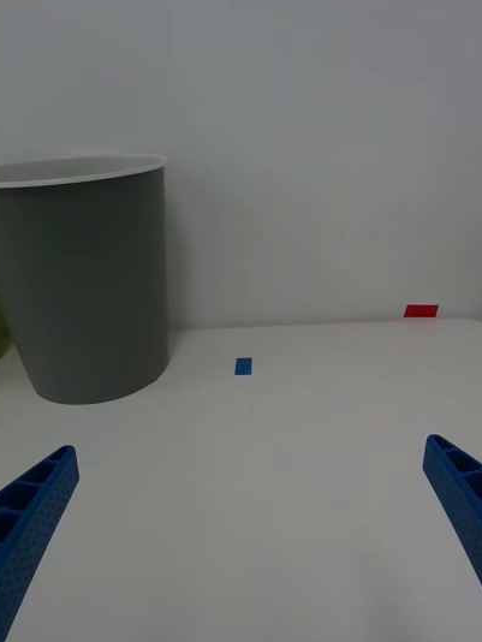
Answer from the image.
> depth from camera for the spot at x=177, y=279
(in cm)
62.8 centimetres
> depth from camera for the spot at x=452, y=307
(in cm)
60.9 centimetres
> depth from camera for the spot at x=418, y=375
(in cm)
49.7 centimetres
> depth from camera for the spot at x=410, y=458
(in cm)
38.4 centimetres
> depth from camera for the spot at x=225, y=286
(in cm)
62.5 centimetres
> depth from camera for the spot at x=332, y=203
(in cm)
56.1 centimetres
